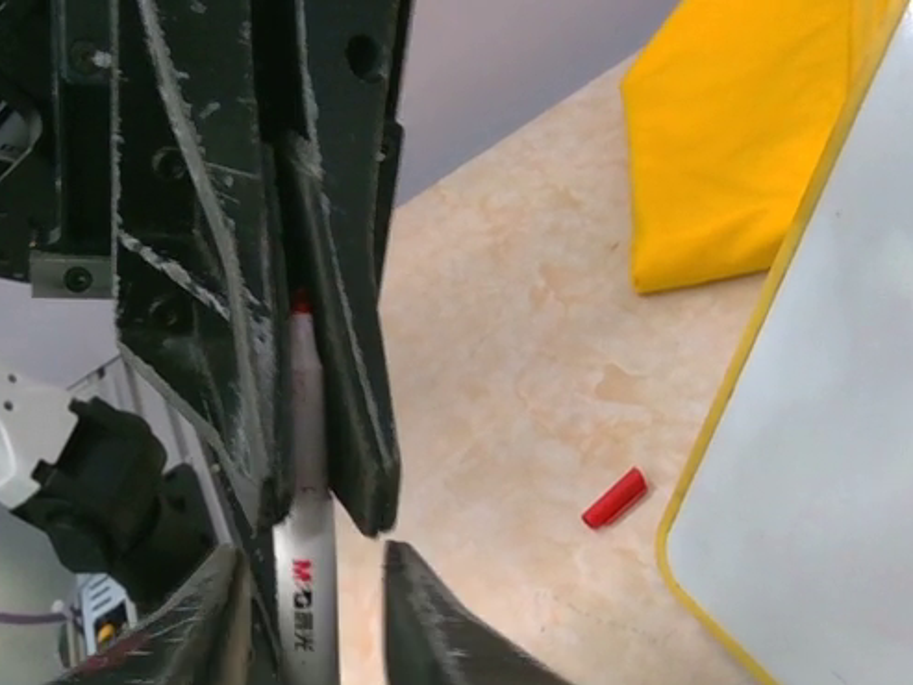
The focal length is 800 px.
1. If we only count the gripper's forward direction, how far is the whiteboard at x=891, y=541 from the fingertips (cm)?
7.6 centimeters
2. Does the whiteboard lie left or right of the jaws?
right
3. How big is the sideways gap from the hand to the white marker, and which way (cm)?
0.2 centimeters to the left
